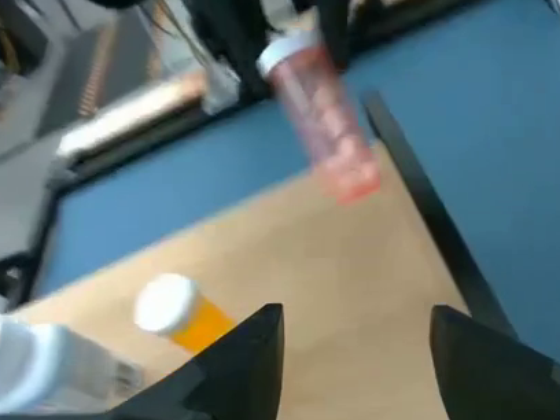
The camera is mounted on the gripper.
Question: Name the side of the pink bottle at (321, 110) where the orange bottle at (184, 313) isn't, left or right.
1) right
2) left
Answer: 1

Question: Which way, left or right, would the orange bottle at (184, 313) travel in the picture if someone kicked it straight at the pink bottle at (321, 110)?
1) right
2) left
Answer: 1

